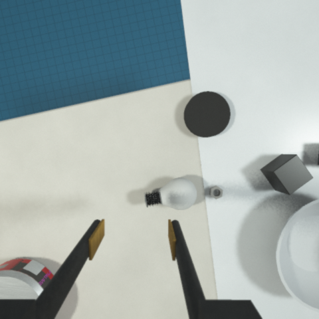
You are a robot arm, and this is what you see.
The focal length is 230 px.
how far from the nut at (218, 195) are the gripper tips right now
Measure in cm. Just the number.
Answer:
12.8
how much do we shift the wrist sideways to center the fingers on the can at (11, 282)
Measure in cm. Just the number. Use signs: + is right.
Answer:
-12.7
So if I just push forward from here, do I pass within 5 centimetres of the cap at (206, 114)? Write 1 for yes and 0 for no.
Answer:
0
